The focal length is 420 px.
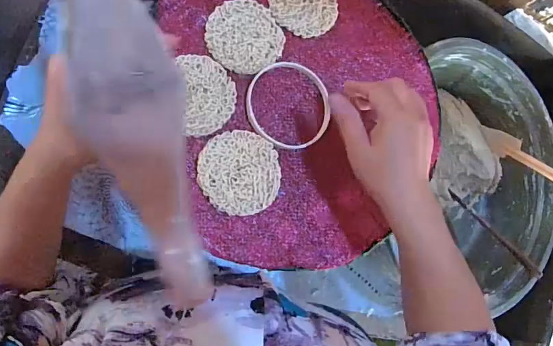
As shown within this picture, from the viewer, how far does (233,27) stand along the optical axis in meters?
0.402

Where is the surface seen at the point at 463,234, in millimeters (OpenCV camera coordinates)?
(357, 130, 741)

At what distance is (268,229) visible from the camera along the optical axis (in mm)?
399

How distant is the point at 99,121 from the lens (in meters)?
0.191

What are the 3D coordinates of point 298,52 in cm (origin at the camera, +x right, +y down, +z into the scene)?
(2.4, -12.7, 43.2)

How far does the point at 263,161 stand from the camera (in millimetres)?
401

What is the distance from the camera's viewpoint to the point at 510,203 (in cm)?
69.9

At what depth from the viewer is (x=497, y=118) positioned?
2.278 ft

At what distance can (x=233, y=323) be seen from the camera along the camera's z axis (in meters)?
0.316

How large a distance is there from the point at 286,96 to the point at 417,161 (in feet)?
0.514

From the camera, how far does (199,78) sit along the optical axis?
387mm

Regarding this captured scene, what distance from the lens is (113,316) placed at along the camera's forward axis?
0.289 meters

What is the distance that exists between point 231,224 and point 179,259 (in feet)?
0.528

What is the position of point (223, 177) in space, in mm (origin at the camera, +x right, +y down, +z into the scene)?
(-48, 4, 384)
